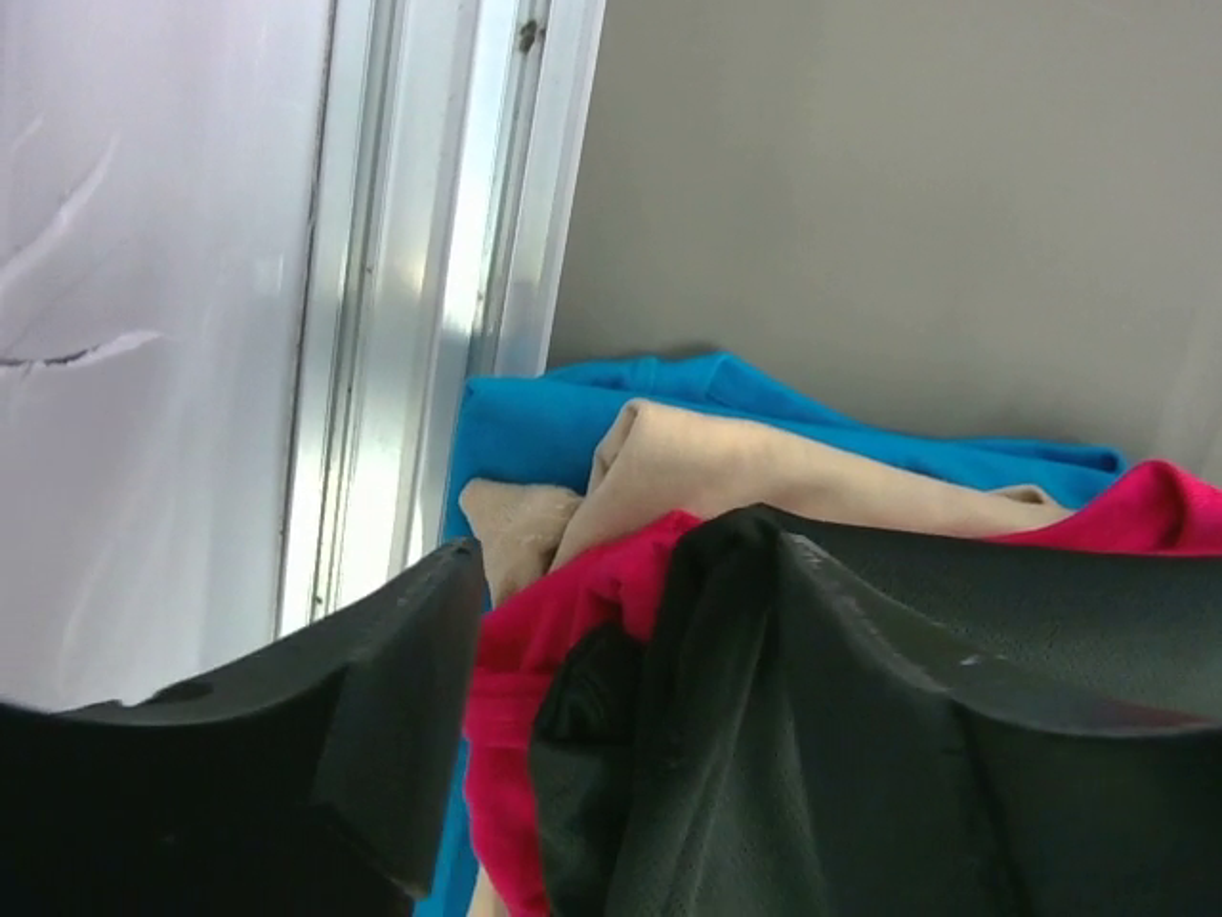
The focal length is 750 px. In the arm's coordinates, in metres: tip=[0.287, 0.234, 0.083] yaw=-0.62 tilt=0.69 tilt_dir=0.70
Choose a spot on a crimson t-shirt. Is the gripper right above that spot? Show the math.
Crimson t-shirt: at (545, 640)
Where the gripper would land: (604, 518)
Offset right in the image ≈ -0.014 m
Offset up in the image ≈ -0.026 m
Image right, in the arm's axes = (cos(yaw), sin(yaw)) = (cos(-0.62), sin(-0.62)) = (0.814, -0.581)
Image up, in the arm's axes = (-sin(yaw), cos(yaw)) = (0.581, 0.814)
Move = offset right × image right + offset up × image up = -0.014 × (0.814, -0.581) + (-0.026) × (0.581, 0.814) = (-0.027, -0.013) m
Goal = tip + move = (0.287, 0.234) + (-0.027, -0.013) = (0.260, 0.221) m
Distance to move = √((-0.027)² + (-0.013)²) = 0.030 m
Lined up (within 0.02 m)? 0.030 ≥ 0.02, so no
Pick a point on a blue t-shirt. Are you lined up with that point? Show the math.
Blue t-shirt: at (575, 409)
Where the gripper would land: (604, 518)
Offset right in the image ≈ -0.004 m
Offset up in the image ≈ 0.024 m
Image right, in the arm's axes = (cos(yaw), sin(yaw)) = (cos(-0.62), sin(-0.62)) = (0.814, -0.581)
Image up, in the arm's axes = (-sin(yaw), cos(yaw)) = (0.581, 0.814)
Move = offset right × image right + offset up × image up = -0.004 × (0.814, -0.581) + 0.024 × (0.581, 0.814) = (0.011, 0.022) m
Goal = tip + move = (0.287, 0.234) + (0.011, 0.022) = (0.298, 0.256) m
Distance to move = √(0.011² + 0.022²) = 0.025 m
Lined up (within 0.02 m)? 0.025 ≥ 0.02, so no
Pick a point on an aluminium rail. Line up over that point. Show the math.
Aluminium rail: at (411, 287)
Where the gripper would land: (604, 518)
Offset right in the image ≈ -0.046 m
Offset up in the image ≈ 0.054 m
Image right, in the arm's axes = (cos(yaw), sin(yaw)) = (cos(-0.62), sin(-0.62)) = (0.814, -0.581)
Image up, in the arm's axes = (-sin(yaw), cos(yaw)) = (0.581, 0.814)
Move = offset right × image right + offset up × image up = -0.046 × (0.814, -0.581) + 0.054 × (0.581, 0.814) = (-0.006, 0.071) m
Goal = tip + move = (0.287, 0.234) + (-0.006, 0.071) = (0.281, 0.305) m
Distance to move = √((-0.006)² + 0.071²) = 0.071 m
Lined up already (within 0.02 m)? 0.071 ≥ 0.02, so no
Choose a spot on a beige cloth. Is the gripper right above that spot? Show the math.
Beige cloth: at (745, 469)
Where the gripper would land: (604, 518)
Offset right in the image ≈ 0.037 m
Offset up in the image ≈ 0.009 m
Image right, in the arm's axes = (cos(yaw), sin(yaw)) = (cos(-0.62), sin(-0.62)) = (0.814, -0.581)
Image up, in the arm's axes = (-sin(yaw), cos(yaw)) = (0.581, 0.814)
Move = offset right × image right + offset up × image up = 0.037 × (0.814, -0.581) + 0.009 × (0.581, 0.814) = (0.035, -0.014) m
Goal = tip + move = (0.287, 0.234) + (0.035, -0.014) = (0.322, 0.220) m
Distance to move = √(0.035² + (-0.014)²) = 0.038 m
Lined up (within 0.02 m)? 0.038 ≥ 0.02, so no
